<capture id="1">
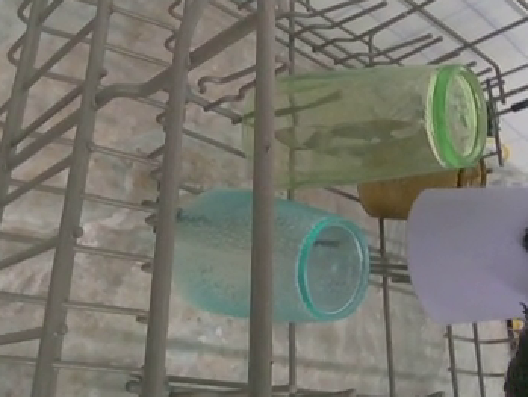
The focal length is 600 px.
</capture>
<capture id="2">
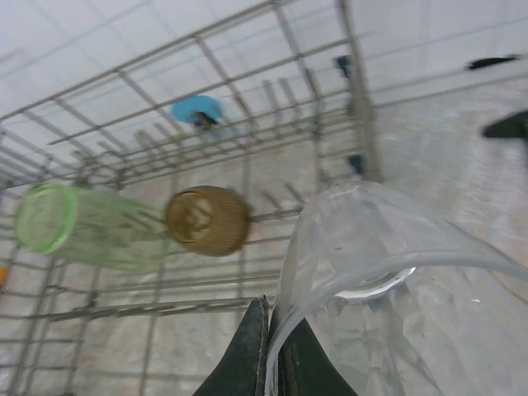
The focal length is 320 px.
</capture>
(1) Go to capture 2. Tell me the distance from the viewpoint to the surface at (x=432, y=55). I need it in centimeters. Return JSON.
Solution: {"value_cm": 37.7}
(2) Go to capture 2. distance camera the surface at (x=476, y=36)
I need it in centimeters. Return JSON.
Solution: {"value_cm": 35.1}
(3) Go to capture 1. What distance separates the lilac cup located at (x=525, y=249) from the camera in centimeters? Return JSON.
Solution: {"value_cm": 34.1}
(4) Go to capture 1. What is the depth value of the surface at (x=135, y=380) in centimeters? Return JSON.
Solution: {"value_cm": 35.5}
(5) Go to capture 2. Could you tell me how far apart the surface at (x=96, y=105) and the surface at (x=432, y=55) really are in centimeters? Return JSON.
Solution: {"value_cm": 47.9}
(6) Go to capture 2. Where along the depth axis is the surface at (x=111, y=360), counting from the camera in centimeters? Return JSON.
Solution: {"value_cm": 39.5}
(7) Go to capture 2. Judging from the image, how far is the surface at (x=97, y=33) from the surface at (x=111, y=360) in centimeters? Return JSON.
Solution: {"value_cm": 40.1}
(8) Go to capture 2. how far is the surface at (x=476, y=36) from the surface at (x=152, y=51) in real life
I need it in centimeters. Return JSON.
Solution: {"value_cm": 37.9}
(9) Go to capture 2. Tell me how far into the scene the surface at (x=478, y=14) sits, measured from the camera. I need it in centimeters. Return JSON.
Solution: {"value_cm": 32.9}
